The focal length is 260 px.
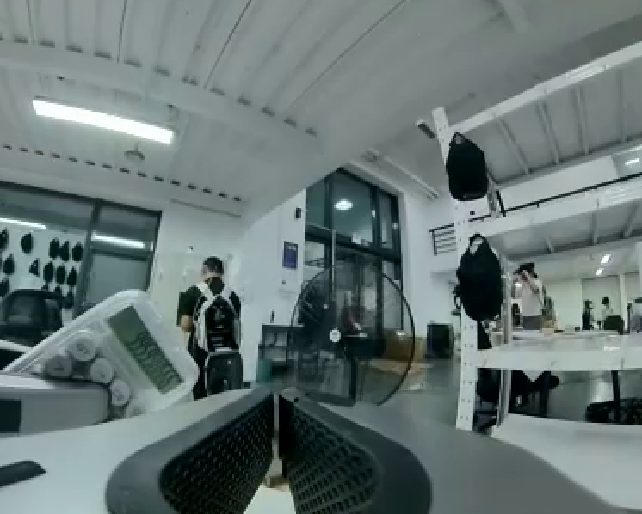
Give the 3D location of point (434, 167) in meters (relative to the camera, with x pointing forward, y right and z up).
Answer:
(6.575, 3.045, 2.345)

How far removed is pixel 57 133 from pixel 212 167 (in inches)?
73.01

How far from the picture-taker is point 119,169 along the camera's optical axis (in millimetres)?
2638

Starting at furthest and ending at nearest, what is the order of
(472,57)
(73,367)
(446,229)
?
1. (446,229)
2. (472,57)
3. (73,367)

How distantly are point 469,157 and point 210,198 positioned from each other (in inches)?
133.39

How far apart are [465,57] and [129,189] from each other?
3.721 meters

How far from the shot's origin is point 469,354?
2.521ft

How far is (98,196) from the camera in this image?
2681 mm

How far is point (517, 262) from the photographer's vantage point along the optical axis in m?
1.205

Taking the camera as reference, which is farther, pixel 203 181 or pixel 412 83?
pixel 203 181

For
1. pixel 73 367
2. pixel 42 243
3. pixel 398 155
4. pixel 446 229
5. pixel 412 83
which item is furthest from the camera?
pixel 446 229

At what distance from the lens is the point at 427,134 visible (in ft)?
17.582

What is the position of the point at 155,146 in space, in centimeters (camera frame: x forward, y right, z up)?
(234.1, -176.0, 122.5)

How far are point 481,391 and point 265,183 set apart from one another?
309.8 centimetres

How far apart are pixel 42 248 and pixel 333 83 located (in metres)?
3.816

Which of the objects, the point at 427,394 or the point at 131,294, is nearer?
the point at 131,294

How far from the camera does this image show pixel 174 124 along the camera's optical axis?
2071 mm

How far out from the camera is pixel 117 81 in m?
1.294

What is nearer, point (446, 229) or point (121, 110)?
point (121, 110)

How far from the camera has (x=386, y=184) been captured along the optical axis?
6827 mm

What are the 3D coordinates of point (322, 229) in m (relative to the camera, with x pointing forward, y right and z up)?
(5.223, 0.041, 0.554)

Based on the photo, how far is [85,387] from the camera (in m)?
0.105

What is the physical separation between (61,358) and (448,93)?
7.070 ft
